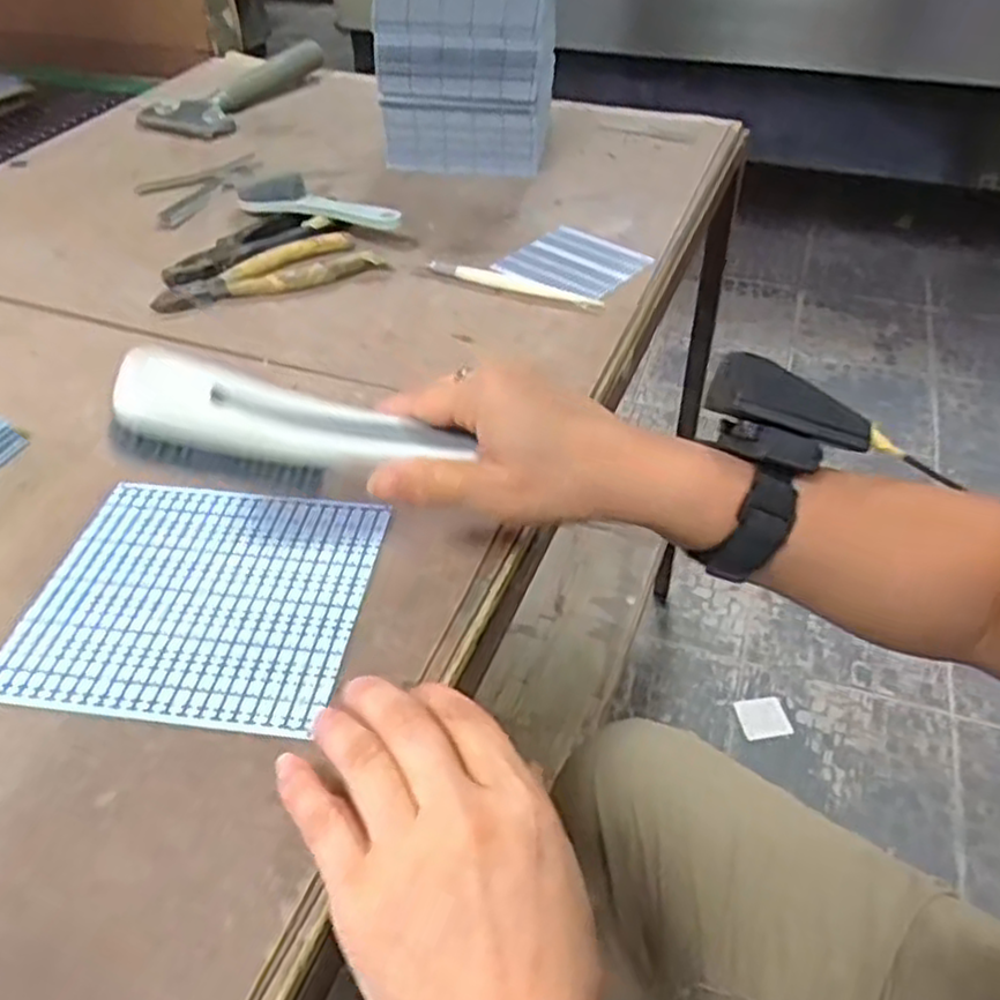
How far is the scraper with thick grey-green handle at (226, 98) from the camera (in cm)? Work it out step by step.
Edges: (139, 126), (323, 51)
Physical span across the line of sight ≈ 21.8 cm
Span in the image = √((323 - 139)² + (126 - 51)²) = 199 px
Focal length ≈ 820 px
Distance = focal length × physical span / span in the image = 820 × 21.8 / 199 = 89.8 cm
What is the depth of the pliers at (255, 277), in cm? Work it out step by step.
Edges: (151, 304), (369, 250)
Physical span across the line of sight ≈ 16.6 cm
Span in the image = √((369 - 151)² + (304 - 250)²) = 225 px
Distance = focal length × physical span / span in the image = 820 × 16.6 / 225 = 60.5 cm
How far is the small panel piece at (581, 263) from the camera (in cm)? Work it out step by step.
Edges: (489, 268), (652, 259)
Physical span across the line of sight ≈ 12.3 cm
Span in the image = √((652 - 489)² + (268 - 259)²) = 163 px
Distance = focal length × physical span / span in the image = 820 × 12.3 / 163 = 61.9 cm
